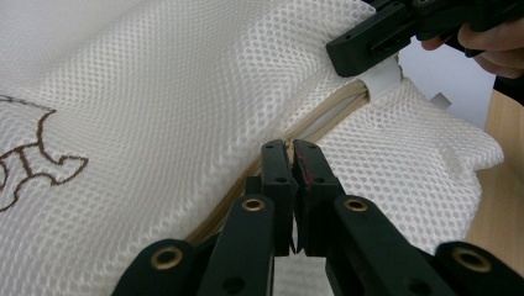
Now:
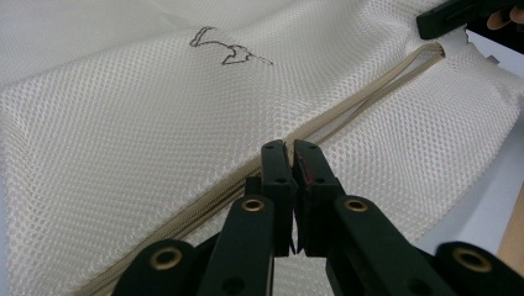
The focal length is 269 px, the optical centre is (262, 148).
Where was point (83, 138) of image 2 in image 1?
out of view
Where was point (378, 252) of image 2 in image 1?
on the gripper
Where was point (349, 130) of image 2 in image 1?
hidden
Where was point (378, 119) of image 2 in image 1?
hidden
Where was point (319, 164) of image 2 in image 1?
on the gripper
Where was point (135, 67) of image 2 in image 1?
out of view
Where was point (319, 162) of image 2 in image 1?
on the gripper
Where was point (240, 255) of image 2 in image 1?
on the gripper
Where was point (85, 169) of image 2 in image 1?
out of view
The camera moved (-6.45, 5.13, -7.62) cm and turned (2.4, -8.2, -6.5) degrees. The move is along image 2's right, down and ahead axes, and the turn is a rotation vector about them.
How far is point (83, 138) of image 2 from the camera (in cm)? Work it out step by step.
In image 1: out of view, so can't triangulate
Depth ≈ 19.1 cm
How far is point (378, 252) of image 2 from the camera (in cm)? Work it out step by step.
In image 1: it moves with the camera, so can't triangulate
Depth ≈ 5.6 cm
